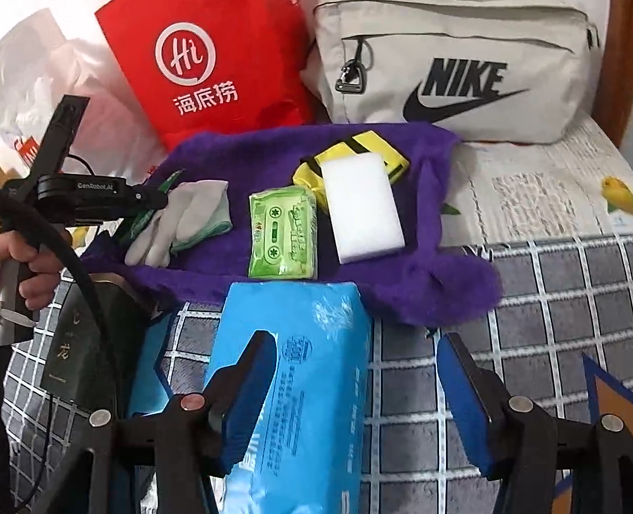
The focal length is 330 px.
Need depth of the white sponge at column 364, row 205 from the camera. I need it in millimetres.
243 mm
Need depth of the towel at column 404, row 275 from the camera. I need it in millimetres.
216 mm
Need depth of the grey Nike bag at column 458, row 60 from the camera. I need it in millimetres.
267 mm
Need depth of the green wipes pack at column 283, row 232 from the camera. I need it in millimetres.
253 mm
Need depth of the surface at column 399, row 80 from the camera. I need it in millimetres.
294 mm
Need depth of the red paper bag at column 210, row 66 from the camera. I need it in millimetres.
323 mm
